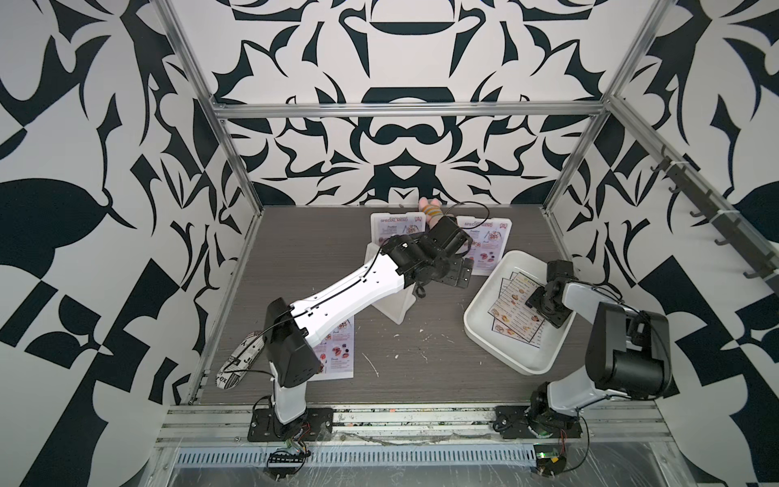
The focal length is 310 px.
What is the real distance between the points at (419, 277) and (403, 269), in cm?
4.8
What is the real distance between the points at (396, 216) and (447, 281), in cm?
31.9
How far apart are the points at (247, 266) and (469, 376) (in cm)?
79.5
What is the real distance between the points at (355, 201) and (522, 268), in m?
0.676
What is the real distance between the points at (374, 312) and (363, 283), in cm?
48.6
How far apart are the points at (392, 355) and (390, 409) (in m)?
0.135
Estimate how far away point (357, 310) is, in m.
0.493
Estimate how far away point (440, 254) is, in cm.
55.6
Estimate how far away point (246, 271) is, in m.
1.048
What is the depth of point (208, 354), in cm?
91.3
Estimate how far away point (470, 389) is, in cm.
80.9
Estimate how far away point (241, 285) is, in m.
1.018
